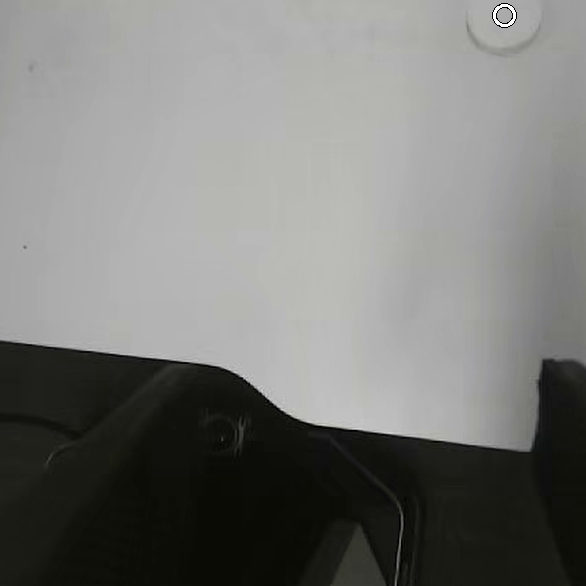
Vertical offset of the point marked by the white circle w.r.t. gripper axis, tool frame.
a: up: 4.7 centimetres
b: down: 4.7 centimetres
a
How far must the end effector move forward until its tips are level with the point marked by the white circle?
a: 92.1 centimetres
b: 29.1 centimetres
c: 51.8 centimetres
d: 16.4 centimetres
b
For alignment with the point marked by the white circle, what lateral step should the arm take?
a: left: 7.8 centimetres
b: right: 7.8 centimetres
b
